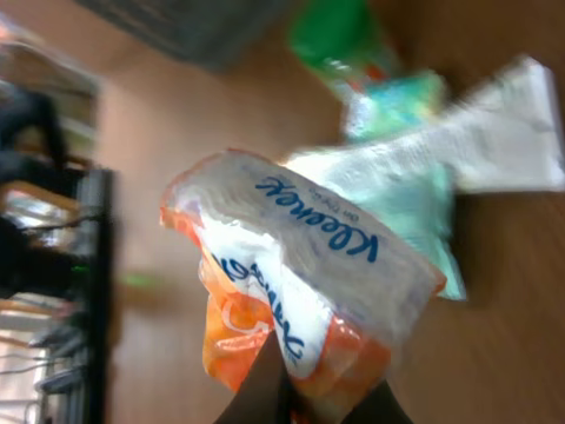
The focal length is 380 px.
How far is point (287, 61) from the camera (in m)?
0.458
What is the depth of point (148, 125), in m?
0.631
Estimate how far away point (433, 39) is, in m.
0.337
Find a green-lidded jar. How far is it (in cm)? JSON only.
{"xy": [337, 45], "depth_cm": 28.7}
